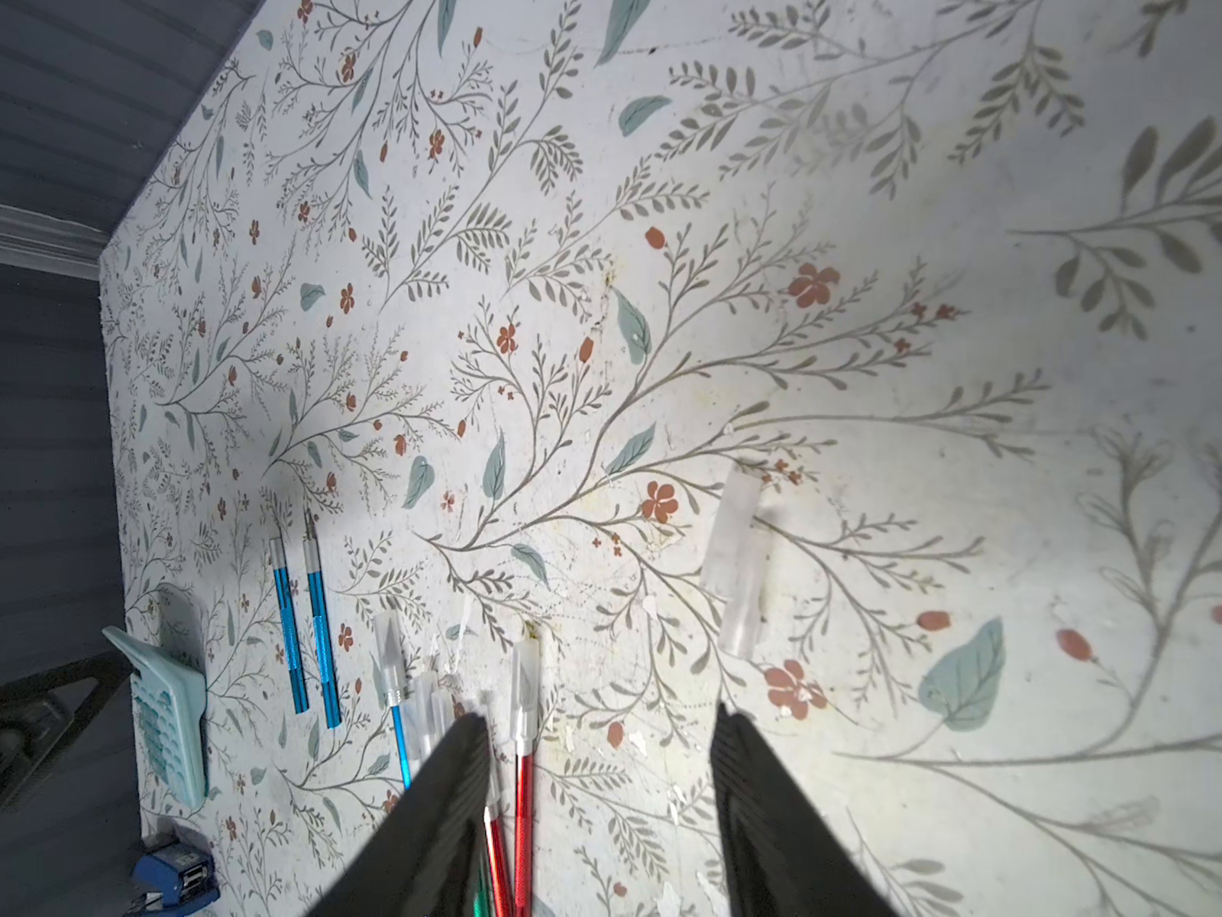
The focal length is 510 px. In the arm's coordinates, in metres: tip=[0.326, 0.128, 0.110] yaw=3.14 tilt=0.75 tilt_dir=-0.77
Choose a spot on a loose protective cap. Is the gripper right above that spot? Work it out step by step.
Loose protective cap: pixel (733, 555)
Where the gripper would land: (770, 616)
Offset right in the image ~ -0.011 m
Offset up in the image ~ 0.019 m
Image right, in the arm's axes = (cos(yaw), sin(yaw)) = (cos(3.14), sin(3.14)) = (-1.000, 0.002)
Image up, in the arm's axes = (-sin(yaw), cos(yaw)) = (-0.002, -1.000)
Move = offset right * image right + offset up * image up = -0.011 * (-1.000, 0.002) + 0.019 * (-0.002, -1.000) = (0.011, -0.019) m
New position = tip + move = (0.326, 0.128) + (0.011, -0.019) = (0.337, 0.109) m
Length of the move = sqrt(0.011**2 + (-0.019)**2) = 0.022 m
Lined up (within 0.02 m)? 0.022 >= 0.02, so no
